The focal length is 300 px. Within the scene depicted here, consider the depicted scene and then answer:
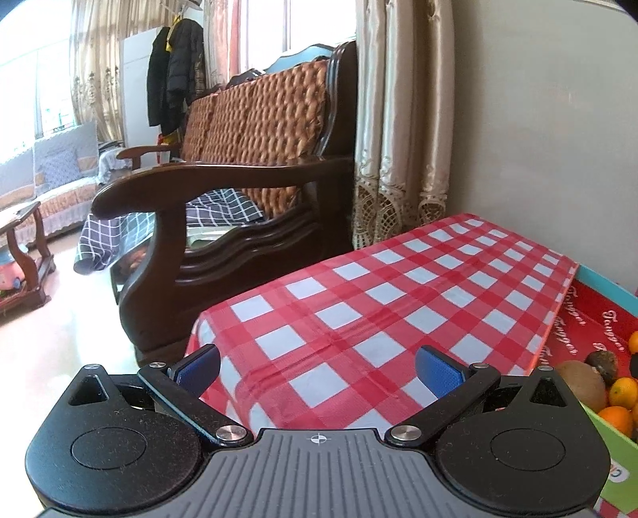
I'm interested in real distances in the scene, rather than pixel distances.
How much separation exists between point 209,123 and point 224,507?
5.402ft

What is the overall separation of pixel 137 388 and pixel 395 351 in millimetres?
198

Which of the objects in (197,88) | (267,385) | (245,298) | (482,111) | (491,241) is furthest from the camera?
(197,88)

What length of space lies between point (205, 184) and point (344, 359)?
1.353 feet

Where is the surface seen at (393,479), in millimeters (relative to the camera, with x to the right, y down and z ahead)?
(14, 39, 46)

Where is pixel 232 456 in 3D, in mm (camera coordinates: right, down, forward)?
(-18, 38, 52)

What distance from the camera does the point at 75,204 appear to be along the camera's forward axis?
1699 millimetres

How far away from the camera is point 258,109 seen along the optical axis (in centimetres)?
89.9

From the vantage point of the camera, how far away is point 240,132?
39.83 inches

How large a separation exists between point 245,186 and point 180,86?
1595mm

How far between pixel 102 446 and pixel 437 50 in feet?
2.196

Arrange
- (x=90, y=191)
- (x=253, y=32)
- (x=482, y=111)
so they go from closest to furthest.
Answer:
(x=482, y=111) < (x=253, y=32) < (x=90, y=191)

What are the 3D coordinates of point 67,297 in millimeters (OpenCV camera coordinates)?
(-1340, 117, 1165)

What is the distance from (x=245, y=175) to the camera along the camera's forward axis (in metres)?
0.528

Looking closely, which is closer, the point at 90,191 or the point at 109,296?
the point at 109,296

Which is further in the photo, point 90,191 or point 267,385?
point 90,191

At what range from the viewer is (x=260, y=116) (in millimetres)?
881

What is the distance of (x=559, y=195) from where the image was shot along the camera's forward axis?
0.404m

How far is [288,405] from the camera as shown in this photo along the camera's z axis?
0.624 ft

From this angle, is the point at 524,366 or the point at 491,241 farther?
the point at 491,241

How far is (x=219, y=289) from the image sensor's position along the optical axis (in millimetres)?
608

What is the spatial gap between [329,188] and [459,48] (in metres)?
0.460

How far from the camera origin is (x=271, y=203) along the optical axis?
2.654ft
